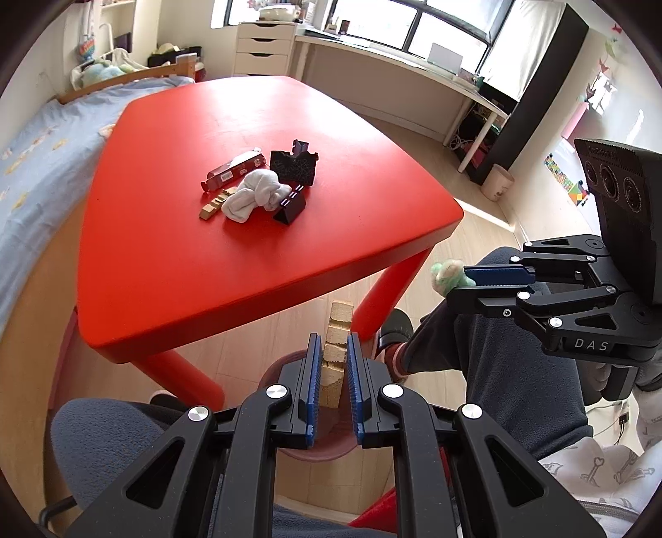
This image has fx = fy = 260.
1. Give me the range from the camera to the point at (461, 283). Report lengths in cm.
14.4 centimetres, roughly.
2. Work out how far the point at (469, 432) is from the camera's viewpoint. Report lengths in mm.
Roughly 56 millimetres.
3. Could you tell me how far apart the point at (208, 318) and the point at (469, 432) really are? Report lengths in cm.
Straight line: 19.4 centimetres.
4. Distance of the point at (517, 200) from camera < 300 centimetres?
Yes.
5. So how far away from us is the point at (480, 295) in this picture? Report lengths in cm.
The depth is 13.2 centimetres.
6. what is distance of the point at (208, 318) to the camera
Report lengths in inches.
Approximately 7.4 inches.
